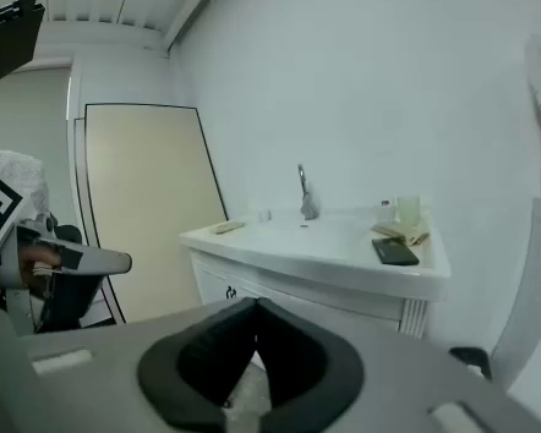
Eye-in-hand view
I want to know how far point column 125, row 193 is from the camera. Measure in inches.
37.5 in.
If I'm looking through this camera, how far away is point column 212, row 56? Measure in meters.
1.130 m.
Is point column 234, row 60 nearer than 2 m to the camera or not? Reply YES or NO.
YES.
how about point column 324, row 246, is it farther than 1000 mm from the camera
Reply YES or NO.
NO.
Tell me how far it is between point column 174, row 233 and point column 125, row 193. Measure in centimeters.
40.4 cm.
